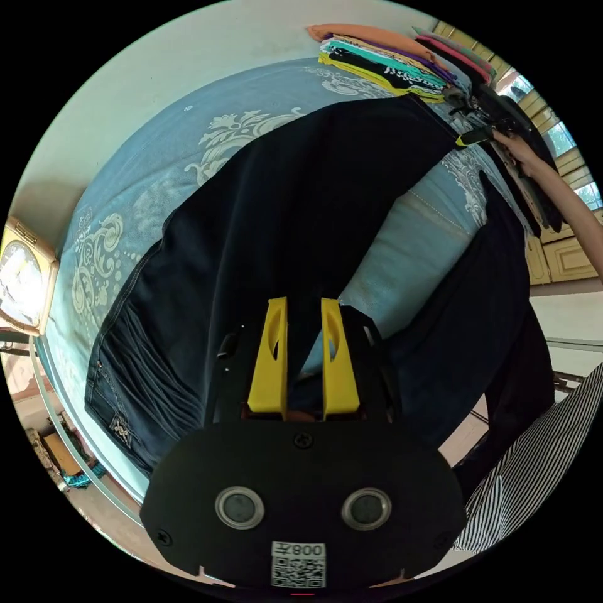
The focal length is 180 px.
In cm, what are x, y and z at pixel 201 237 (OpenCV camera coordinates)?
(-14.0, -9.6, 21.0)

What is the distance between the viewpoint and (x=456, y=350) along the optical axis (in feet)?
0.703

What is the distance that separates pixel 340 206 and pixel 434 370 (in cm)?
27.8

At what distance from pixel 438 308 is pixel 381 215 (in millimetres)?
162

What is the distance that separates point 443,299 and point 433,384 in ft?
0.429

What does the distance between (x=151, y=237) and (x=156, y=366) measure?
20.6cm

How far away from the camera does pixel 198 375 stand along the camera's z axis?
0.685 ft

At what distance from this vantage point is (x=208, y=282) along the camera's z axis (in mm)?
214

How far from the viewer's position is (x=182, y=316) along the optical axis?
0.209 metres

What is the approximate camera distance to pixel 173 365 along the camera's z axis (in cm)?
20.6

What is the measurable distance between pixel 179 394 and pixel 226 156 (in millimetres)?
391

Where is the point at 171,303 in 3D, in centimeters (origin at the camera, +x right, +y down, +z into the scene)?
(-18.4, -0.5, 20.7)

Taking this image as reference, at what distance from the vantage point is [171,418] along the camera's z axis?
0.667 ft

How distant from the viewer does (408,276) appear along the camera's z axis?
226 mm

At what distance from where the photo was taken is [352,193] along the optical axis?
22.4 centimetres

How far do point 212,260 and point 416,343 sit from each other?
0.302m

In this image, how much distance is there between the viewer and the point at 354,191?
224 millimetres

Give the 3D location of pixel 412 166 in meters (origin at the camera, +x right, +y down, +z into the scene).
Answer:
(0.196, -0.251, 0.221)
